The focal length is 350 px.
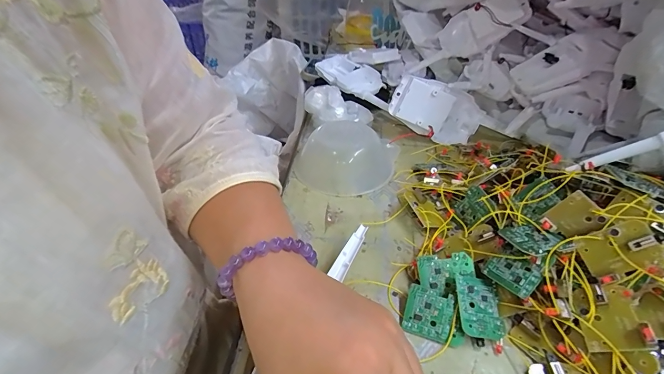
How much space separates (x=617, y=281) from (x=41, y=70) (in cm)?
36.2

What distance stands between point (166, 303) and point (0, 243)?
0.114 m

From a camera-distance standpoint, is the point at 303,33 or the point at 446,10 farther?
the point at 303,33

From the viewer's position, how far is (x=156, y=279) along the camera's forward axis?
238 millimetres

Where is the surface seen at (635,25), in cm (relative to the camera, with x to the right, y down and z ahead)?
(32.9, -17.5, 37.5)

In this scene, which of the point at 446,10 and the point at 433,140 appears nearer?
the point at 433,140

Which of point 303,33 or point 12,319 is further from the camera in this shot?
point 303,33

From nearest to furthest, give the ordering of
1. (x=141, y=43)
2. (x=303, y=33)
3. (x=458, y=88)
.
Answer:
1. (x=141, y=43)
2. (x=458, y=88)
3. (x=303, y=33)

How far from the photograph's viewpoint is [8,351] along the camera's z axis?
0.168 metres

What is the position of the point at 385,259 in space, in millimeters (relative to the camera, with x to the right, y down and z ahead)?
(46, 62, 297)

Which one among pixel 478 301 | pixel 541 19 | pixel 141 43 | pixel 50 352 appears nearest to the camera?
pixel 50 352

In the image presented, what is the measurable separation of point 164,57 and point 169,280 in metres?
0.160

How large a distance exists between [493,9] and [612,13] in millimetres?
128

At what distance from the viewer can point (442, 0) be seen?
19.25 inches

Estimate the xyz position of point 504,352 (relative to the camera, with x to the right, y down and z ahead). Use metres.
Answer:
(0.118, 0.113, 0.237)

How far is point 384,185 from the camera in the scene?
0.368m

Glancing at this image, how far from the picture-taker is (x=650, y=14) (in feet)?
0.819

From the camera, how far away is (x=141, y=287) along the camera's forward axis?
22.6 centimetres

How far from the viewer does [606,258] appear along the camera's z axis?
241mm

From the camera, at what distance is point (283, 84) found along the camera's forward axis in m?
0.757

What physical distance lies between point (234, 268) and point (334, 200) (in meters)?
0.164

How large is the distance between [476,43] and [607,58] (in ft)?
0.522

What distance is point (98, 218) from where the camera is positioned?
0.639ft
